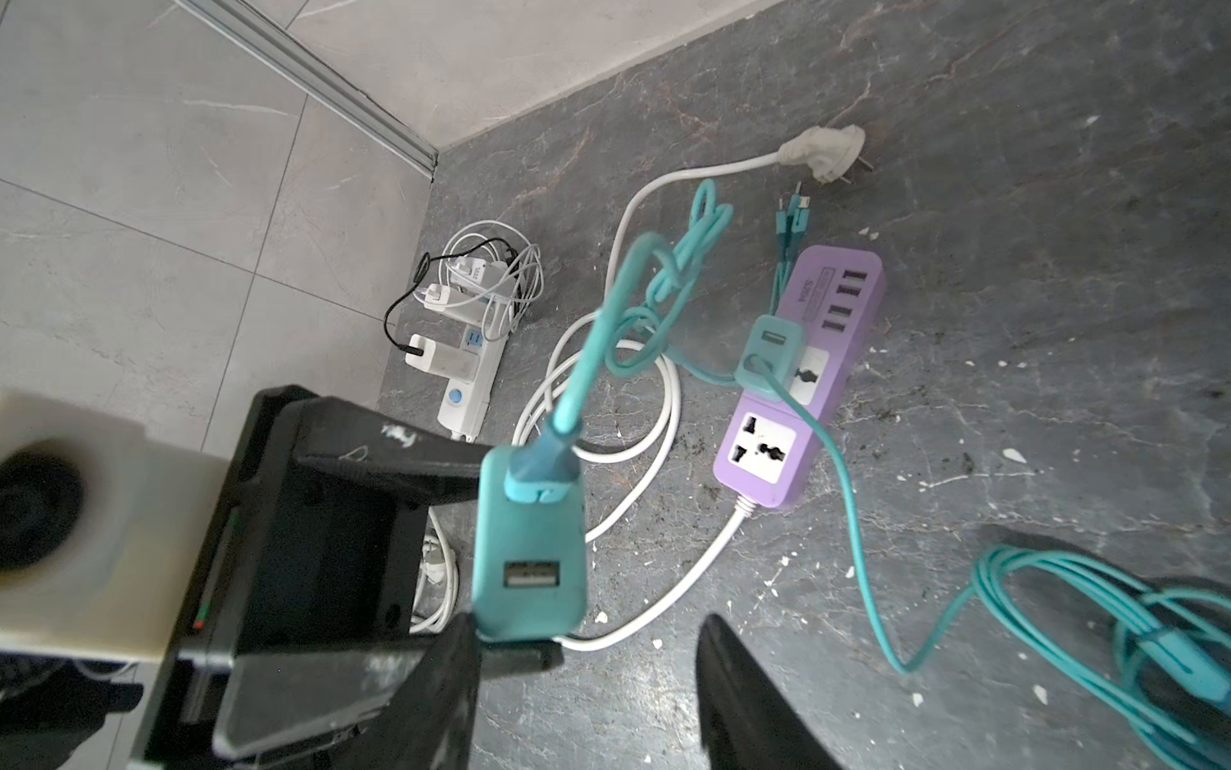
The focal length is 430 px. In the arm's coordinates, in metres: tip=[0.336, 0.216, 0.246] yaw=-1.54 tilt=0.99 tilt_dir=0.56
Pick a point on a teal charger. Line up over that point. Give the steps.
Teal charger: pixel (527, 591)
Going straight down, the gripper lands at: (809, 572)
Offset right in the image ~ -0.011 m
Offset up in the image ~ 0.007 m (measured in the arm's xy plane; from this camera angle, the point appears below the landing spot)
Image right, in the arm's axes = (cos(yaw), sin(yaw)) = (cos(-1.54), sin(-1.54)) = (0.031, -1.000)
Image up, in the arm's axes = (-sin(yaw), cos(yaw)) = (1.000, 0.031)
Move = offset right * image right + offset up * image up = -0.011 * (0.031, -1.000) + 0.007 * (1.000, 0.031) = (0.007, 0.011) m
Goal = tip + move = (0.336, 0.216) + (0.007, 0.011) = (0.343, 0.227) m
Distance to move = sqrt(0.007**2 + 0.011**2) = 0.013 m
Lined up before the move (within 0.02 m)? 0.013 < 0.02, so yes
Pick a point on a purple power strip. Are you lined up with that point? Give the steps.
Purple power strip: pixel (835, 290)
Going straight down, the gripper lands at: (809, 572)
Offset right in the image ~ 0.047 m
Offset up in the image ~ 0.157 m
Image right, in the arm's axes = (cos(yaw), sin(yaw)) = (cos(-1.54), sin(-1.54)) = (0.031, -1.000)
Image up, in the arm's axes = (-sin(yaw), cos(yaw)) = (1.000, 0.031)
Move = offset right * image right + offset up * image up = 0.047 * (0.031, -1.000) + 0.157 * (1.000, 0.031) = (0.158, -0.042) m
Goal = tip + move = (0.336, 0.216) + (0.158, -0.042) = (0.494, 0.174) m
Distance to move = sqrt(0.158**2 + (-0.042)**2) = 0.163 m
Lined up (within 0.02 m)? 0.163 >= 0.02, so no
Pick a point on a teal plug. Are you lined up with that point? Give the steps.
Teal plug: pixel (776, 341)
Going straight down, the gripper lands at: (809, 572)
Offset right in the image ~ 0.017 m (measured in the arm's xy plane; from this camera angle, the point appears left of the landing spot)
Offset up in the image ~ 0.117 m
Image right, in the arm's axes = (cos(yaw), sin(yaw)) = (cos(-1.54), sin(-1.54)) = (0.031, -1.000)
Image up, in the arm's axes = (-sin(yaw), cos(yaw)) = (1.000, 0.031)
Move = offset right * image right + offset up * image up = 0.017 * (0.031, -1.000) + 0.117 * (1.000, 0.031) = (0.118, -0.013) m
Goal = tip + move = (0.336, 0.216) + (0.118, -0.013) = (0.454, 0.203) m
Distance to move = sqrt(0.118**2 + (-0.013)**2) = 0.119 m
Lined up (within 0.02 m)? 0.119 >= 0.02, so no
